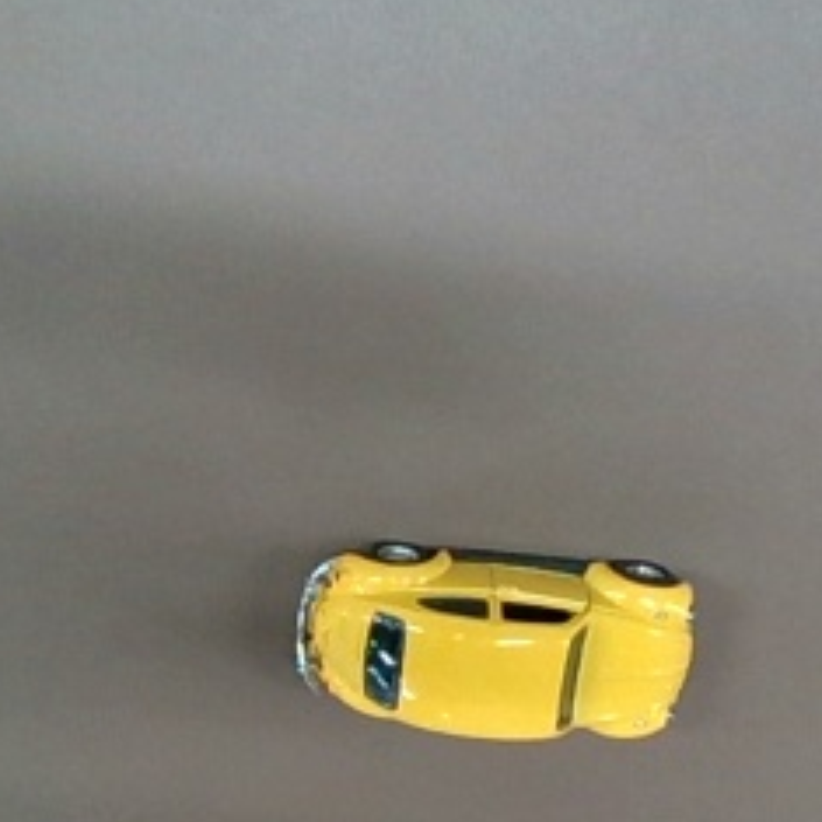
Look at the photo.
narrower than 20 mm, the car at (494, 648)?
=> no
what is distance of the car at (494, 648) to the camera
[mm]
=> 354 mm
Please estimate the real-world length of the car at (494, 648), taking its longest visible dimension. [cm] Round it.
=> 11 cm
